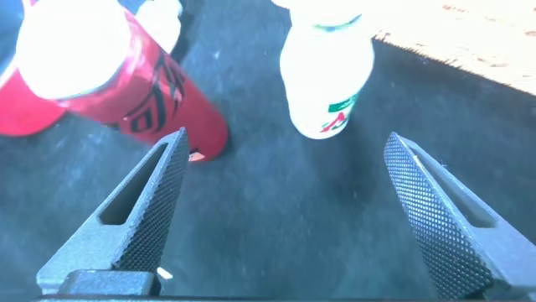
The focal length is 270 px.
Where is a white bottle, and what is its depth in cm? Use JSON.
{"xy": [327, 62], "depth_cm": 13.1}
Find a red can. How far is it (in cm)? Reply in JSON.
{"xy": [149, 101], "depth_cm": 13.7}
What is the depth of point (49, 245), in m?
0.258
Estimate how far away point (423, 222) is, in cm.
10.0
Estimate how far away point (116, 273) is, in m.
0.068
